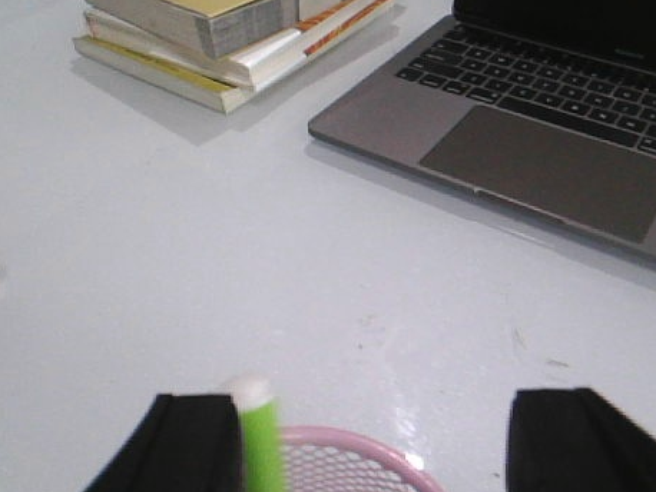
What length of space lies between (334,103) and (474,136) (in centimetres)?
10.0

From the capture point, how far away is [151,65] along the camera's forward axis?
0.513 m

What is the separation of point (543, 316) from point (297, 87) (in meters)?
0.264

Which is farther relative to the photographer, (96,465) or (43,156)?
(43,156)

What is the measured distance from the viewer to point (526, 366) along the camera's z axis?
32.4 centimetres

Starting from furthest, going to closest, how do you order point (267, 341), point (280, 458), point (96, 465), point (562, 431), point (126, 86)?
1. point (126, 86)
2. point (267, 341)
3. point (96, 465)
4. point (280, 458)
5. point (562, 431)

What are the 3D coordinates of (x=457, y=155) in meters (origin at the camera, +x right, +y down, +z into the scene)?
(0.080, -0.056, 0.435)

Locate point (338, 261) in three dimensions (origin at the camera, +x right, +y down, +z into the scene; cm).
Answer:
(0.6, 0.8, 38.0)

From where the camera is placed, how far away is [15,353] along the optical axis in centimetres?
33.7

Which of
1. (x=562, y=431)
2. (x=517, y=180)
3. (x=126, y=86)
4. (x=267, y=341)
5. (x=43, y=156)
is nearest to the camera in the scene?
(x=562, y=431)

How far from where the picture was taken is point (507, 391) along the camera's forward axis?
0.314 meters

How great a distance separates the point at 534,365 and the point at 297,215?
0.525ft

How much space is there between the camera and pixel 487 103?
0.479m

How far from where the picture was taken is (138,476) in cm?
8.9

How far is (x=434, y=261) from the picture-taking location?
1.241 feet

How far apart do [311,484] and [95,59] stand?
1.462 ft

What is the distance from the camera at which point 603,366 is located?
0.323 m

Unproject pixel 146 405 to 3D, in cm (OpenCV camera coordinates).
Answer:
(-7.9, 7.0, 31.3)

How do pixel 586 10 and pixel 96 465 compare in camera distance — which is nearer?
pixel 96 465

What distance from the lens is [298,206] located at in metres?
0.416

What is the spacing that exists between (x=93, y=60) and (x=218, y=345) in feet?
1.025

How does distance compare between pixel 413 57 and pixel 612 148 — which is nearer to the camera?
pixel 612 148

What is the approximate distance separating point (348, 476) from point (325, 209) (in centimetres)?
23.9
